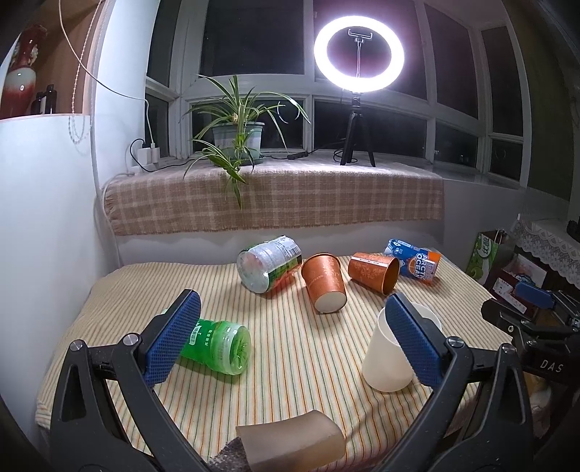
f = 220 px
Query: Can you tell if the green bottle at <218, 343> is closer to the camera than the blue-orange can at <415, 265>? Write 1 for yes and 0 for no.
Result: 1
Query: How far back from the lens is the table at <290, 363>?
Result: about 0.247 m
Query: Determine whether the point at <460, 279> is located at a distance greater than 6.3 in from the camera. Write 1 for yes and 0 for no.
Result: 1
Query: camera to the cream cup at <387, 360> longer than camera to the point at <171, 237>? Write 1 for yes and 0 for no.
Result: 0
